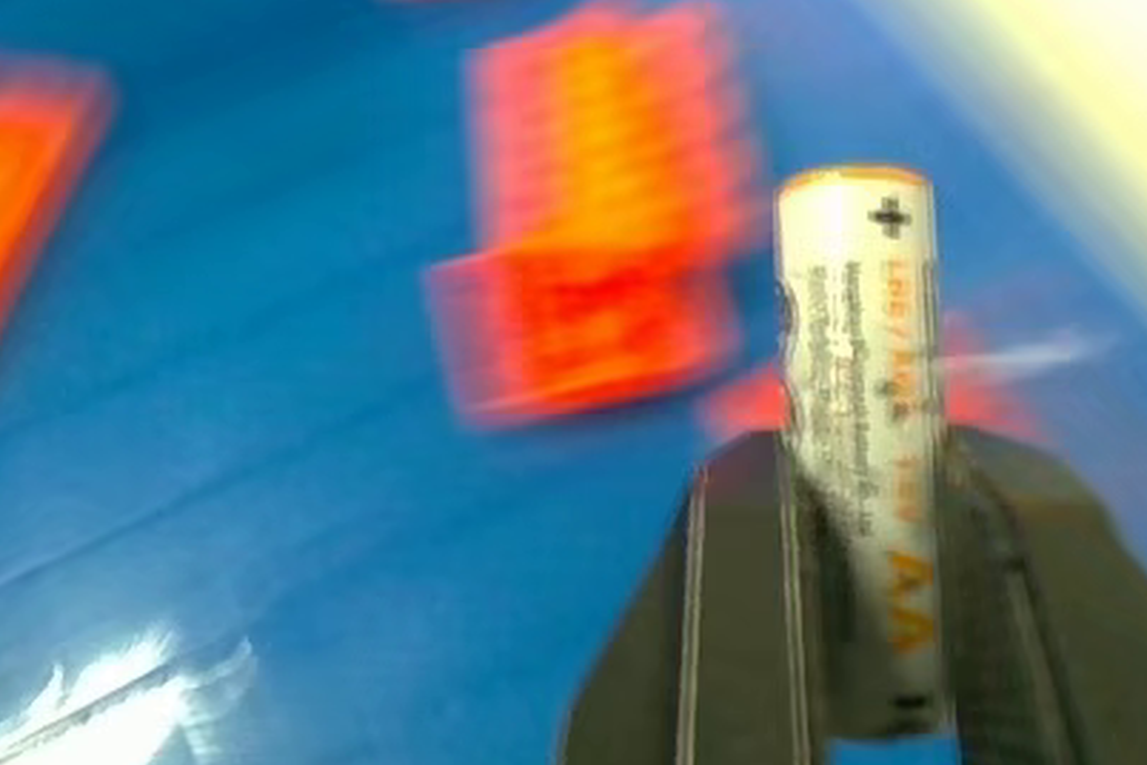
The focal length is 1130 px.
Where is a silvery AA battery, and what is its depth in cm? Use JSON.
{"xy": [854, 226], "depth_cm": 9.6}
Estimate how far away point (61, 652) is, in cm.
17.3
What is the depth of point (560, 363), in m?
0.196
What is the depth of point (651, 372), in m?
0.195
